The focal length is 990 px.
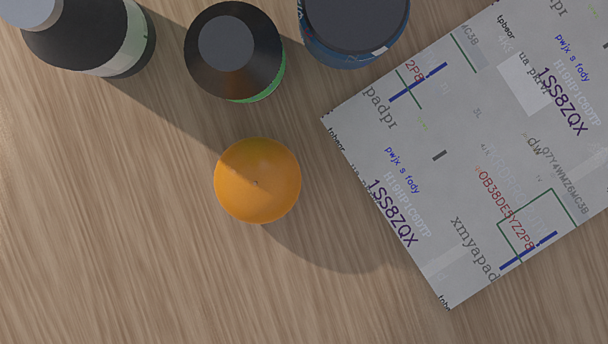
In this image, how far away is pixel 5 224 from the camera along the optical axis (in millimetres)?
727

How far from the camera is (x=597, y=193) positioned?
2.345ft

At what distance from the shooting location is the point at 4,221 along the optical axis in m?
0.73

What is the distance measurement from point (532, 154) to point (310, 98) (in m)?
0.16

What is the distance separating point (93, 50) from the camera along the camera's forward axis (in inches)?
22.50

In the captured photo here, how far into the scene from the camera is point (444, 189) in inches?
28.15

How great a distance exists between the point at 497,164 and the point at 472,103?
0.05 metres

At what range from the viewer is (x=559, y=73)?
27.98 inches

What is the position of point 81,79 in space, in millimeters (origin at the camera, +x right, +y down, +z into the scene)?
(-162, -67, 721)

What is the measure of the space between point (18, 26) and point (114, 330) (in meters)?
0.31

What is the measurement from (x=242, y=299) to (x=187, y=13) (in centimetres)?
21.3

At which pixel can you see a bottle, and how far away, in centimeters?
(235, 52), 54.4 centimeters

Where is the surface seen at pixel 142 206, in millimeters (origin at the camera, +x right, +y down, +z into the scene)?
(-118, 25, 726)

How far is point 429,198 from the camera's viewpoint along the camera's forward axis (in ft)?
2.35

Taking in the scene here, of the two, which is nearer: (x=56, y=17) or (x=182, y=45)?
(x=56, y=17)

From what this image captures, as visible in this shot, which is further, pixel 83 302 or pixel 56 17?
pixel 83 302

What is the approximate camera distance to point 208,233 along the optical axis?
72.7 cm
